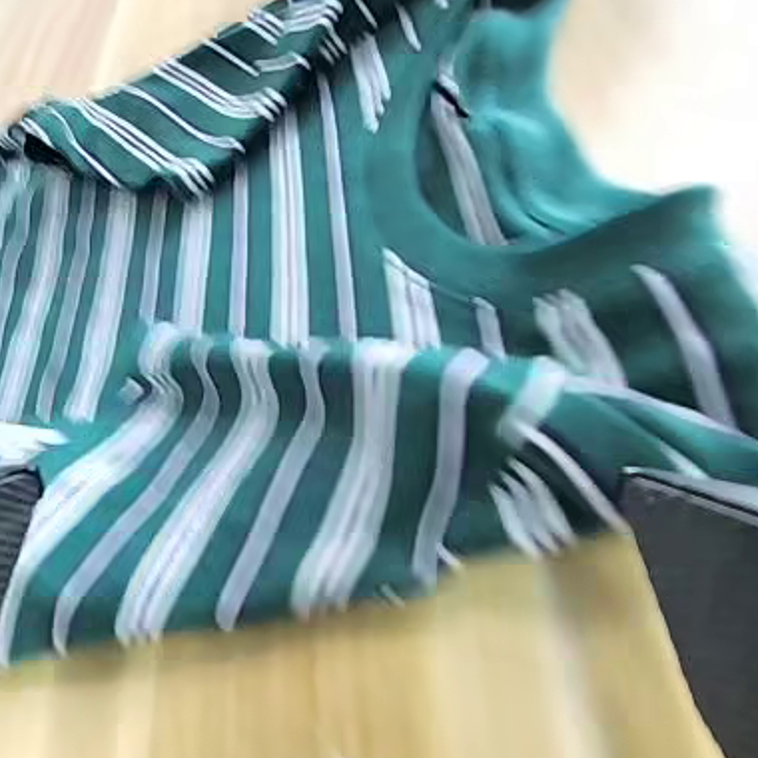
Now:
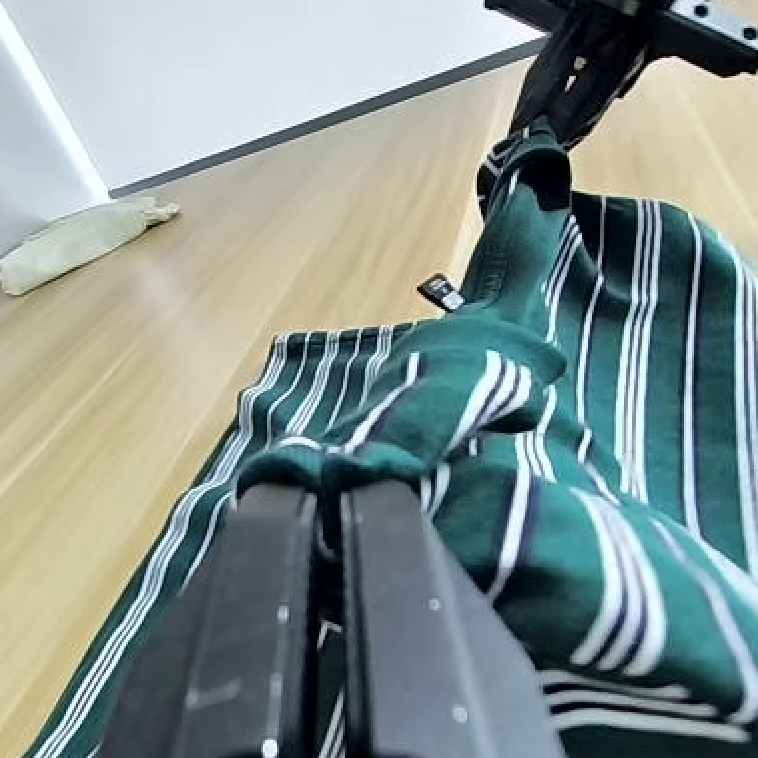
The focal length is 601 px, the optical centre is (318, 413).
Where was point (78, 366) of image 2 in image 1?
out of view
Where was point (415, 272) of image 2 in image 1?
[72, 61]
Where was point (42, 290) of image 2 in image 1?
out of view
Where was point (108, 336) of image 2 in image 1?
out of view
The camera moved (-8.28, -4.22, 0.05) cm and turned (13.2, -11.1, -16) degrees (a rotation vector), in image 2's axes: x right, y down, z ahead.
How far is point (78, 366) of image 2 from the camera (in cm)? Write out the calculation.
In image 1: out of view, so can't triangulate
Estimated depth: about 47.0 cm
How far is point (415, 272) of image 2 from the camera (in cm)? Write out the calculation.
In image 1: (72, 61)
Lens distortion: small
Without the rotation = (72, 61) rotated by (-13.2, 11.1, 16) degrees = (288, 206)
Parallax in x = 288 - 415 = -127 px
Pixels from centre = 288 - 318 = -30 px
Depth = (focal length * move right - pixels from centre * move ahead) / parallax = (601 * (-8.28) - (-30) * 0.05) / (-127) = (-4976.28 - (-1.5)) / (-127) = -4974.78 / (-127) = 39.2 cm
